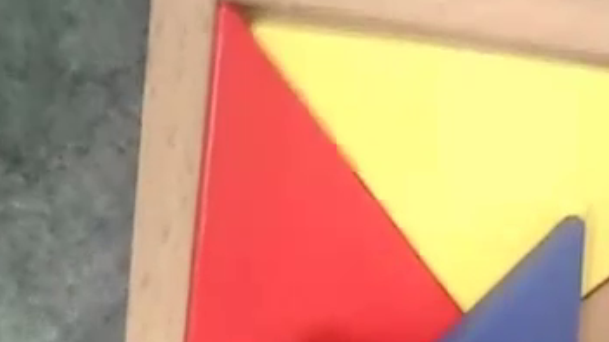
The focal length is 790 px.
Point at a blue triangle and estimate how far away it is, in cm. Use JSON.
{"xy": [519, 332], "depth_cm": 13.6}
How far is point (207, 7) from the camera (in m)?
0.12
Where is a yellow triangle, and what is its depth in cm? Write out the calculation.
Pixel: (481, 146)
Edges: (509, 267), (540, 57)
Size in pixels = sqrt((540 - 509)^2 + (267 - 57)^2) = 212 px
True size: about 3.6 cm
Distance = focal length * true size / size in pixels = 790 * 3.6 / 212 = 13.4 cm
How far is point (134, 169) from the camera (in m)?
0.14
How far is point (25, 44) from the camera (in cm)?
13.2
